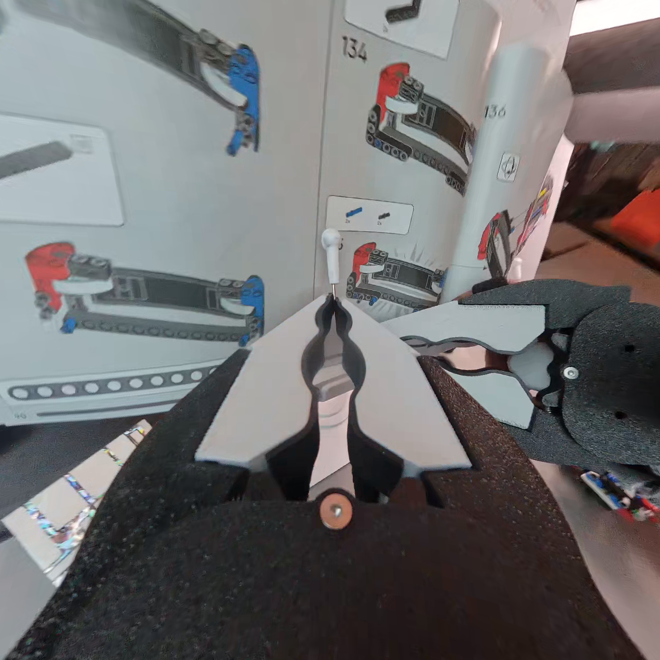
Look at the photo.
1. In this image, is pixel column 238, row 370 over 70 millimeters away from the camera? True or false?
True.
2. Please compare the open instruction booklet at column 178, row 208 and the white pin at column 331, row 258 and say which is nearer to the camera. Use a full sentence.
Measured from the camera, the closer of the open instruction booklet at column 178, row 208 and the white pin at column 331, row 258 is the open instruction booklet.
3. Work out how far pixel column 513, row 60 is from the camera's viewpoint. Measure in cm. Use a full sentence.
The distance between the lens and pixel column 513, row 60 is 16.6 centimeters.
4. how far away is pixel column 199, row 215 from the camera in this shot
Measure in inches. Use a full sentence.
From the viewpoint of this photo, pixel column 199, row 215 is 4.2 inches away.
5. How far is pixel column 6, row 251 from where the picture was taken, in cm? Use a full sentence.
Measured from the camera, pixel column 6, row 251 is 8.7 centimeters away.
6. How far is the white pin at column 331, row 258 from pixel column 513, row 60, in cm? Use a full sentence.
Measured in 3D, the distance from the white pin at column 331, row 258 to pixel column 513, row 60 is 16.6 centimeters.
